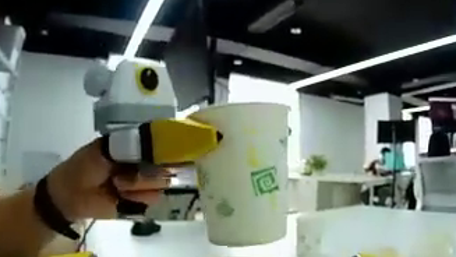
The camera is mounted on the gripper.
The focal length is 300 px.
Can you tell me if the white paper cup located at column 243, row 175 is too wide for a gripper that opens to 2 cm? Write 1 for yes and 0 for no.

1

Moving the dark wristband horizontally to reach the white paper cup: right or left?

right

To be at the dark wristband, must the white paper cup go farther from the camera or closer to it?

farther

